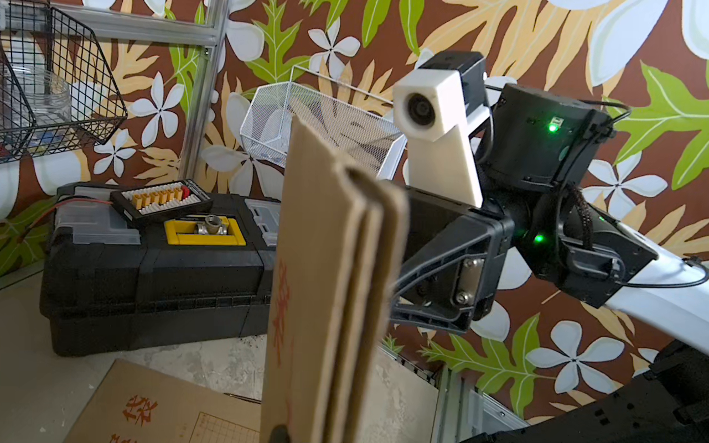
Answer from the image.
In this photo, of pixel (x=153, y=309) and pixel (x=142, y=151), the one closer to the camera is pixel (x=153, y=309).
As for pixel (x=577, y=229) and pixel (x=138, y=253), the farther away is pixel (x=138, y=253).
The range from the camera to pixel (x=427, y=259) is 7.9 in.
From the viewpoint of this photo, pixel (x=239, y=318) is 23.9 in away.
